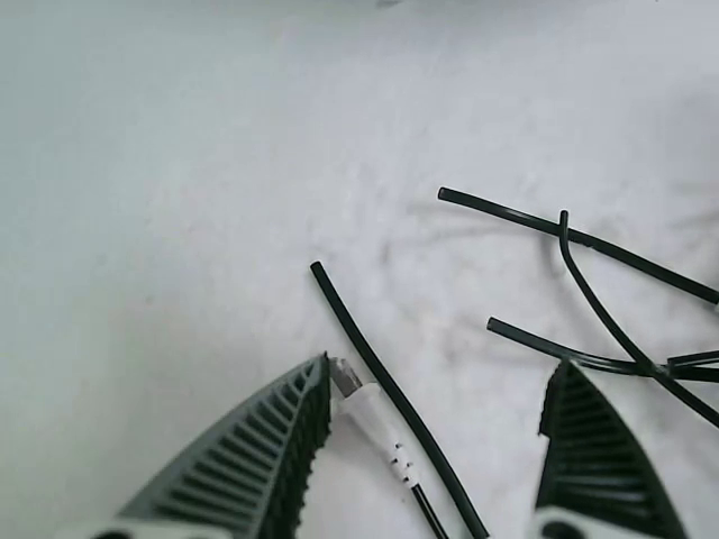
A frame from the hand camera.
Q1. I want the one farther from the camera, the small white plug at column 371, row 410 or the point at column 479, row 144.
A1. point at column 479, row 144

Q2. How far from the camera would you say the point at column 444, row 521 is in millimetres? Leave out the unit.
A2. 176

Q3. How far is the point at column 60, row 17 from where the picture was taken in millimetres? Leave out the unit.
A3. 360

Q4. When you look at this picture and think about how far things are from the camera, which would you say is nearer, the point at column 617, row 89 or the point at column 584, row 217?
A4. point at column 584, row 217

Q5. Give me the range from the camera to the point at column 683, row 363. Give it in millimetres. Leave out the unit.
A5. 191

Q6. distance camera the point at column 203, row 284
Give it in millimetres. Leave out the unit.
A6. 236

